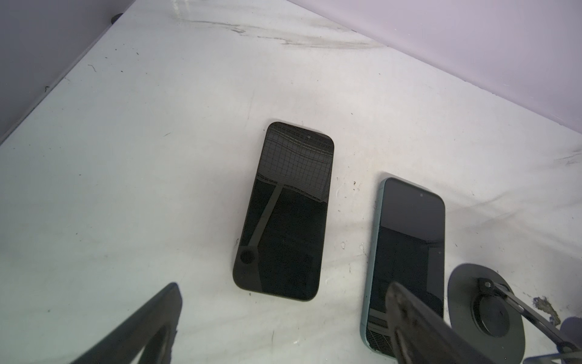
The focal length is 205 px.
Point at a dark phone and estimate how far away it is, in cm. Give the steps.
Location: (284, 214)
Edge pixels: (272, 295), (305, 128)
Span in pixels = sqrt((305 - 272)**2 + (295 - 128)**2) = 170 px
Physical span ~ 15.0 cm
Depth = focal length * physical span / span in pixels = 205 * 15.0 / 170 = 18.1 cm
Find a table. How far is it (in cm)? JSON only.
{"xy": [352, 221], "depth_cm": 20.4}
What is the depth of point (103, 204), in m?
0.166
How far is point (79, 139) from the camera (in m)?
0.178
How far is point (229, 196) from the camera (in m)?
0.188
